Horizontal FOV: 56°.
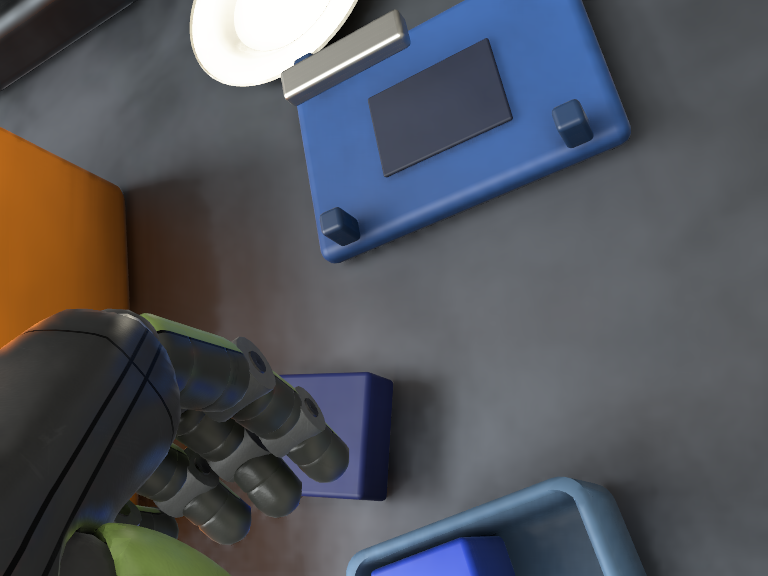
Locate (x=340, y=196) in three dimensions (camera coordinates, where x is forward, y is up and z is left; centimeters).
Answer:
(30.2, 3.8, 1.8)

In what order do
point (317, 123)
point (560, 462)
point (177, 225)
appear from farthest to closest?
1. point (177, 225)
2. point (317, 123)
3. point (560, 462)

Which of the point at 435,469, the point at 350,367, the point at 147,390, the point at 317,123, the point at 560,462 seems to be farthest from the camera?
the point at 317,123

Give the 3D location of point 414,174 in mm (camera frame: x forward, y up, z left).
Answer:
(287, 45, -12)

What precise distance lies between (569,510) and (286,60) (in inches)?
9.20

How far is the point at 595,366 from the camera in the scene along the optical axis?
0.244 metres

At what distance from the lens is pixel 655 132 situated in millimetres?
257

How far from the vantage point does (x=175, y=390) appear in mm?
129

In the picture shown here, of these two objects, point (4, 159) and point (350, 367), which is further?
point (4, 159)

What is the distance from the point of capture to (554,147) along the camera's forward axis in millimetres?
261

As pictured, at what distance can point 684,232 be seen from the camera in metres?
0.242

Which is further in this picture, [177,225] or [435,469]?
[177,225]

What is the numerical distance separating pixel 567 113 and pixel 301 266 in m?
0.132

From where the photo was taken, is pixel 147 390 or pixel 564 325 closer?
pixel 147 390

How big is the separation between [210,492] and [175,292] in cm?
16.5

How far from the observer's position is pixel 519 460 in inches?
9.74

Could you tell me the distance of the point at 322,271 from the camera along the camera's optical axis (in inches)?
12.22

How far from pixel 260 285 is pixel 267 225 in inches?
1.14

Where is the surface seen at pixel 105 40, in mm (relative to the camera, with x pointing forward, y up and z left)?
(439, 150, 169)

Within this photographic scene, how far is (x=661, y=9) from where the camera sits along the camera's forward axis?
26.9cm

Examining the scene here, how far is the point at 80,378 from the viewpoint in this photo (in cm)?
10.9

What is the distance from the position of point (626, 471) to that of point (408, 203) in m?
0.126

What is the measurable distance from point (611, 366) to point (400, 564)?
3.70 inches
